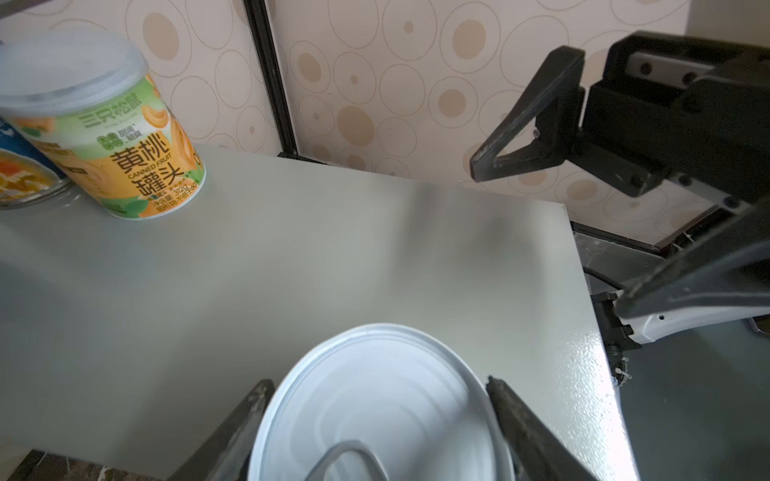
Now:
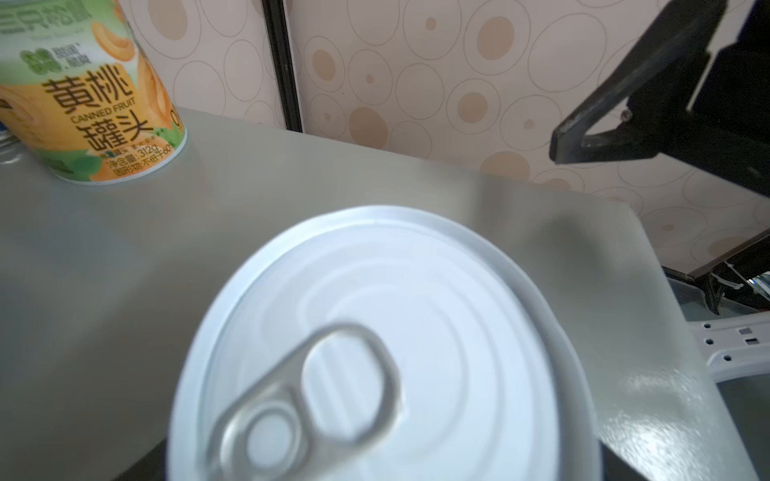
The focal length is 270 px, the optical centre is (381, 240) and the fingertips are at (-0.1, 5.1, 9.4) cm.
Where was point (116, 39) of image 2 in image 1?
[156, 113]
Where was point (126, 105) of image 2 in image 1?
[165, 159]
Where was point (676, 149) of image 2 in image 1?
[574, 158]
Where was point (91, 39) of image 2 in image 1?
[142, 118]
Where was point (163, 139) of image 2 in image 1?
[190, 179]
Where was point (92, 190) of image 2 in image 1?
[139, 223]
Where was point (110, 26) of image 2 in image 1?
[152, 104]
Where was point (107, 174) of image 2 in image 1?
[151, 211]
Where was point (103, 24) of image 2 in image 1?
[148, 105]
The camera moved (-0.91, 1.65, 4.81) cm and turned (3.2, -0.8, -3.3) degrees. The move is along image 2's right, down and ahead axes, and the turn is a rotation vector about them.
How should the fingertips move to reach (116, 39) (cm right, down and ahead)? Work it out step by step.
In image 1: (156, 113)
Lens distortion: small
Without the rotation = (156, 113) rotated by (-3.2, 0.8, 3.3) degrees = (175, 120)
Parallax in y = 120 - 39 = 81 px
Pixels from centre = 120 - 240 = -120 px
Depth = (focal length × move down - pixels from centre × move ahead) / parallax = (270 × 1.65 - (-120) × 4.81) / 81 = (445.5 - (-577.2)) / 81 = 1022.7 / 81 = 12.6 cm
Right of the camera ≈ -12.4 cm
Down from the camera ≈ -8.8 cm
From the fingertips = (right, down, depth) - fingertips = (-12.4, -8.8, 12.6) - (-0.1, 5.1, 9.4) = (-12.3, -13.9, 3.2) cm
Between the fingers? no
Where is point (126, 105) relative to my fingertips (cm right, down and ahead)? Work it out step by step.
In image 1: (165, 159)
Lens distortion: small
Without the rotation = (165, 159) rotated by (-3.2, 0.8, 3.3) degrees = (179, 164)
Parallax in y = 164 - 105 = 59 px
Pixels from centre = 164 - 240 = -76 px
Depth = (focal length × move down - pixels from centre × move ahead) / parallax = (270 × 1.65 - (-76) × 4.81) / 59 = (445.5 - (-365.56)) / 59 = 811.06 / 59 = 13.7 cm
Right of the camera ≈ -13.0 cm
Down from the camera ≈ -6.5 cm
From the fingertips = (right, down, depth) - fingertips = (-13.0, -6.5, 13.7) - (-0.1, 5.1, 9.4) = (-12.9, -11.6, 4.3) cm
Between the fingers? no
